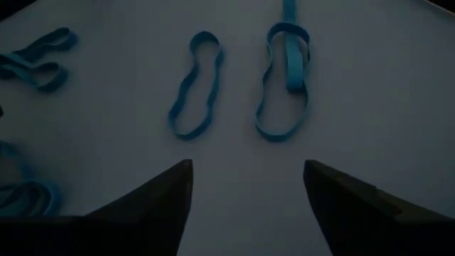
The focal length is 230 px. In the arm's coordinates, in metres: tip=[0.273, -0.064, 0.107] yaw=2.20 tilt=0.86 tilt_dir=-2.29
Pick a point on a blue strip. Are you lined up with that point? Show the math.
Blue strip: pixel (204, 36)
Going straight down, the gripper lands at: (272, 205)
Error right in the image ≈ -0.072 m
Error up in the image ≈ 0.222 m
Image right, in the arm's axes = (cos(yaw), sin(yaw)) = (cos(2.20), sin(2.20)) = (-0.589, 0.808)
Image up, in the arm's axes = (-sin(yaw), cos(yaw)) = (-0.808, -0.589)
Move = error right · image right + error up · image up = -0.072 · (-0.589, 0.808) + 0.222 · (-0.808, -0.589) = (-0.137, -0.189) m
Goal = tip + move = (0.273, -0.064) + (-0.137, -0.189) = (0.136, -0.253) m
Distance to move = √((-0.137)² + (-0.189)²) = 0.233 m
Lined up (within 0.02 m)? 0.233 ≥ 0.02, so no
